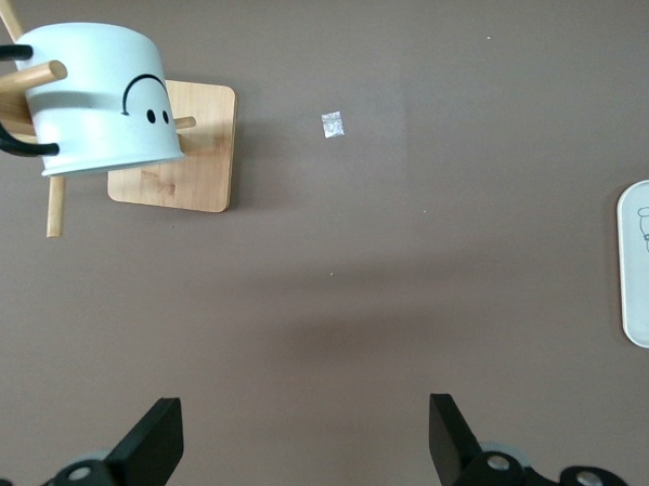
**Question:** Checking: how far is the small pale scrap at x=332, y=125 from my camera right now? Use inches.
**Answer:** That's 21.0 inches.

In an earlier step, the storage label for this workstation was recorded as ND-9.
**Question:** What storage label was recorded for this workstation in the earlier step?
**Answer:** ND-9

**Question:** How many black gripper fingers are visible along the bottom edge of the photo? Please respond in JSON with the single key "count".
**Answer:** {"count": 2}

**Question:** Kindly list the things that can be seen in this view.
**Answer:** The view contains a mug, a wooden peg stand, a small pale scrap, a white flat item with rounded corners, and parts of a black gripper.

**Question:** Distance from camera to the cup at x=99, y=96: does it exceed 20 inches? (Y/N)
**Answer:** N

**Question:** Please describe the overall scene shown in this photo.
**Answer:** A light-coloured mug with a simple smiling face hangs upside down on a wooden peg stand at the upper left of a brownish-grey surface. A small pale scrap lies near the top centre, and part of a white, rounded-corner item is visible at the right edge. Black gripper fingers extend into view from the bottom.

